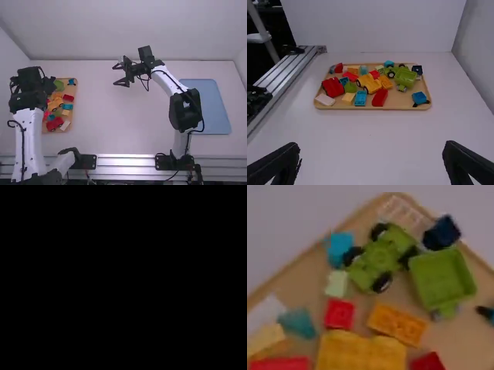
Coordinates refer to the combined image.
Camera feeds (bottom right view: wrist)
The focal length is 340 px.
> Width of the orange-yellow brick seen at (399, 324) please. In cm, please.
3.3 centimetres
> Find the distance between the orange-yellow brick seen at (399, 324) and the camera. In cm, please.
39.4 centimetres
> What size is the orange-yellow brick seen at (399, 324) along its longest edge? In cm, please.
6.5 centimetres
> Now find how far the green wheeled chassis seen at (381, 260) is from the orange-yellow brick seen at (399, 324). In cm, please.
8.2 centimetres
> What is the distance between the camera and the green wheeled chassis seen at (381, 260)? In cm, please.
41.7 centimetres
